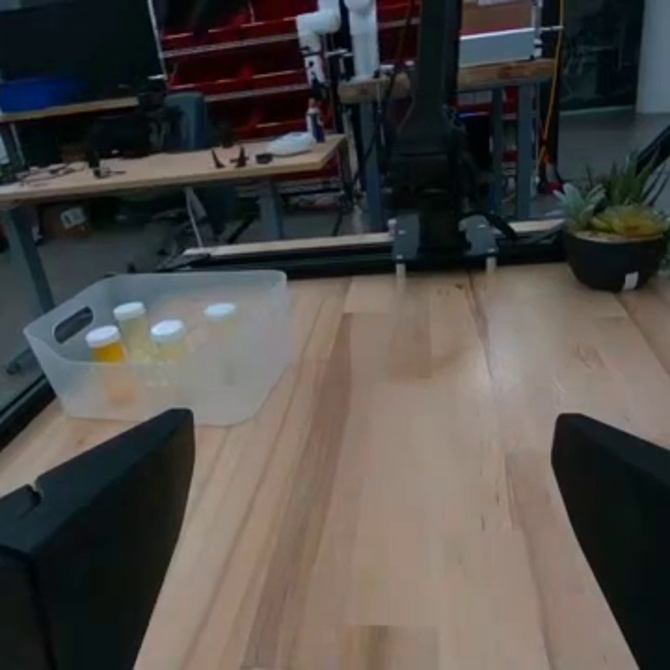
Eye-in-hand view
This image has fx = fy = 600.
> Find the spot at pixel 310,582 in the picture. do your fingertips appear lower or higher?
Higher
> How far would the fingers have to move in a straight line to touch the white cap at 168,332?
Approx. 0.401 metres
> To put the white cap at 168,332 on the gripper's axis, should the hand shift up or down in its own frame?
Down
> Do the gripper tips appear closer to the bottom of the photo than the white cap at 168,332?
Yes
